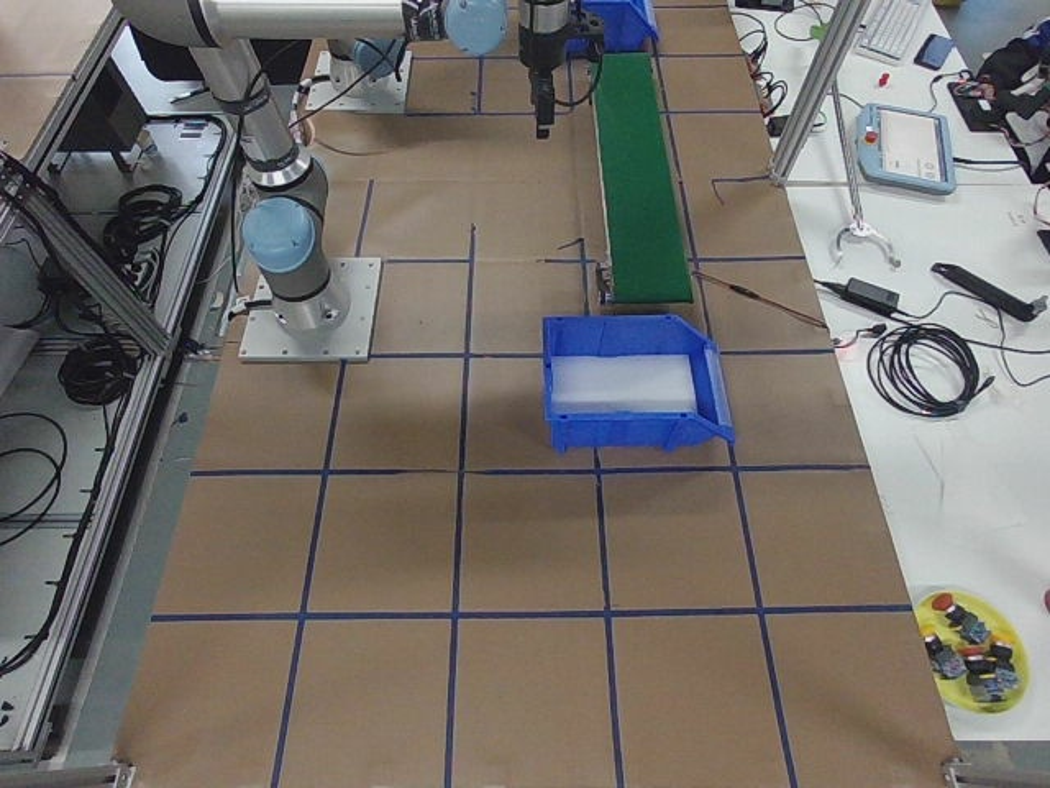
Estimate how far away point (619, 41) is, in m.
1.63
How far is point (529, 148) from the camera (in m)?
1.48
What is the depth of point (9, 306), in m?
2.06
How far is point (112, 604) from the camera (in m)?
1.73
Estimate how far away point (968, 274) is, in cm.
134.5
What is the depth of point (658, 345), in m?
1.12
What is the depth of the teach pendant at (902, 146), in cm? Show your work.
Opposite edges: (855, 138), (950, 155)
Real span ≈ 22.9 cm
Apparent span = √((950 - 855)² + (155 - 138)²) = 97 px
Focal length ≈ 610 px
Depth = focal length · real span / apparent span = 610 · 22.9 / 97 = 144.0 cm
